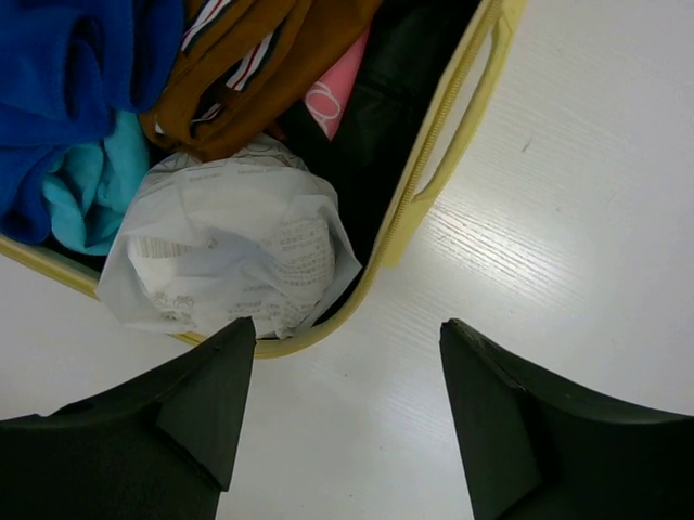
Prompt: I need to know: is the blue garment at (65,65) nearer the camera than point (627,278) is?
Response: Yes.

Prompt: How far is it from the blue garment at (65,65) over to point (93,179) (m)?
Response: 0.072 metres.

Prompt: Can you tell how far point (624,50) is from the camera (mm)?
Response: 321 millimetres.

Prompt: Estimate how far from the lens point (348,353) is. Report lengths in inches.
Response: 15.0 inches.

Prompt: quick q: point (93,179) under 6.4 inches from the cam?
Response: No.

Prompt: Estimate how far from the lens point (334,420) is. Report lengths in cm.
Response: 39.4 centimetres.

